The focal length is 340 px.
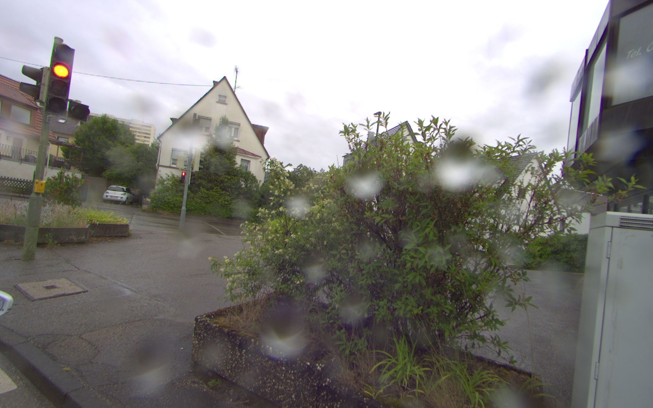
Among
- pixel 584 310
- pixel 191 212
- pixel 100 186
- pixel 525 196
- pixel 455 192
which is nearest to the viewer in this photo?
pixel 455 192

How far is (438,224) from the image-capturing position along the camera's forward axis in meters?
2.19

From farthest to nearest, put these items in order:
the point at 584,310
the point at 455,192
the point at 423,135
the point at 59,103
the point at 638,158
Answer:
the point at 638,158 > the point at 584,310 > the point at 59,103 > the point at 455,192 > the point at 423,135

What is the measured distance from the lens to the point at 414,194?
6.86 ft

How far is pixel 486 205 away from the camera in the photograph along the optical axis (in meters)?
2.04

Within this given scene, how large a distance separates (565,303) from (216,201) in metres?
21.9

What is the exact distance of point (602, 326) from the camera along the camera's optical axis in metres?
5.21

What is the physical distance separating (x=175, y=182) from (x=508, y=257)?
24572mm

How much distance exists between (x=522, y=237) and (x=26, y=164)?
32.7 meters

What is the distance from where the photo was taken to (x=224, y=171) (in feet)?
82.4

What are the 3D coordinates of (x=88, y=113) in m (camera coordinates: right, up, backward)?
(-4.01, 1.61, -5.62)

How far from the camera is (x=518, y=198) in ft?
8.12

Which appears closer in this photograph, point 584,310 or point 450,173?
point 450,173

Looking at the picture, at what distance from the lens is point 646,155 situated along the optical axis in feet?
24.3

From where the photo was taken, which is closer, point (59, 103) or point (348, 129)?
point (348, 129)

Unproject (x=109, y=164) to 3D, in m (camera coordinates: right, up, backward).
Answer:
(-23.89, 5.13, -36.61)

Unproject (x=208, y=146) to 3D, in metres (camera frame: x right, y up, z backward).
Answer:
(-8.91, 4.81, -25.15)

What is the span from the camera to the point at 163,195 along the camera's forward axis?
76.7ft

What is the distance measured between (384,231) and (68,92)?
5.88 meters

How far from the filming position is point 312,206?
3057mm

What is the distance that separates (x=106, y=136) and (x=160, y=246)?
36276 millimetres

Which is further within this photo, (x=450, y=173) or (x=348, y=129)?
(x=348, y=129)

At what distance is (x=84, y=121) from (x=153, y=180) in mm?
26854
